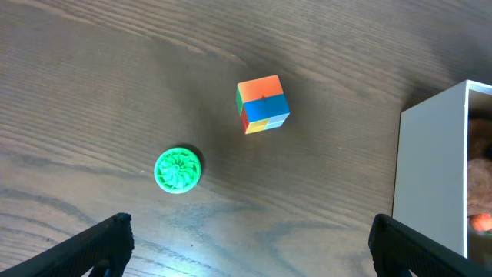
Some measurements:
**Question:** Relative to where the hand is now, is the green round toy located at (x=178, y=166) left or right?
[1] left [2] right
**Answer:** 1

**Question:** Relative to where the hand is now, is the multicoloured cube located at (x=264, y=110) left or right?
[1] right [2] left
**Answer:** 1

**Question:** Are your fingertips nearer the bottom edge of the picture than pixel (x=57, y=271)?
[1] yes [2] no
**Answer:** 2

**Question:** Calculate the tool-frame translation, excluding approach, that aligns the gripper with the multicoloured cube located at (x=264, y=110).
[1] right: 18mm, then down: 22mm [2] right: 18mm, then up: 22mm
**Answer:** 1

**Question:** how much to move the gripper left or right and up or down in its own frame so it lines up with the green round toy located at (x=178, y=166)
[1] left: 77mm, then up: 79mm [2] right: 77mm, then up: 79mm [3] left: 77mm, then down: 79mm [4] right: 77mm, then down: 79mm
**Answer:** 3

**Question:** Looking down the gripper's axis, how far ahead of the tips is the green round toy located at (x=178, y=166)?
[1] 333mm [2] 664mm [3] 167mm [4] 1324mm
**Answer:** 3

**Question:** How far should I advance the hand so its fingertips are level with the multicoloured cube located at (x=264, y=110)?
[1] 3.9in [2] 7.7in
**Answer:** 2

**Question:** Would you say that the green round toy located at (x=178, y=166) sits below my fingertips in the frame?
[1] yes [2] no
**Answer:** 2

